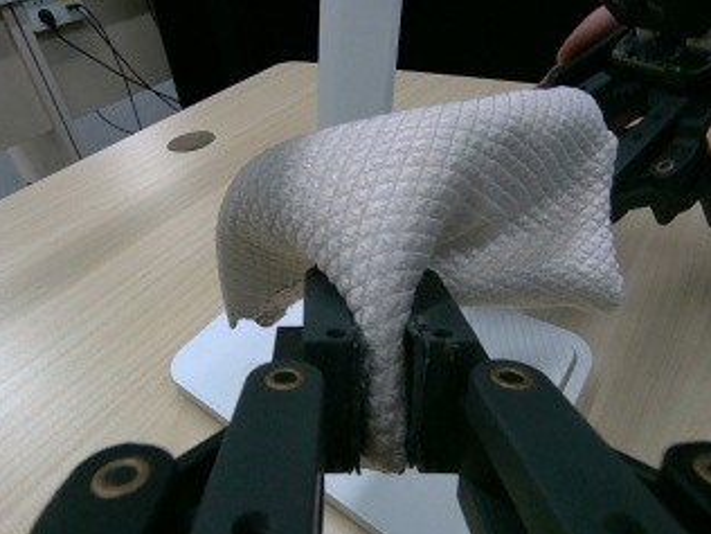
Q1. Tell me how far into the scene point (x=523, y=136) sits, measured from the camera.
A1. About 9.4 cm from the camera.

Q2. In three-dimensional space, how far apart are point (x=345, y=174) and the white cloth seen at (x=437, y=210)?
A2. Around 1.7 cm.

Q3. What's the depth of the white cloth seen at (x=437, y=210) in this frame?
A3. Somewhere near 8.6 cm.

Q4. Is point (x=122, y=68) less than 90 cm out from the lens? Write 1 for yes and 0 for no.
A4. 0

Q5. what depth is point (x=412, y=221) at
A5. Estimated at 8.4 cm.

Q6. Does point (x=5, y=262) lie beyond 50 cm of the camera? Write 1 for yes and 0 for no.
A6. 0

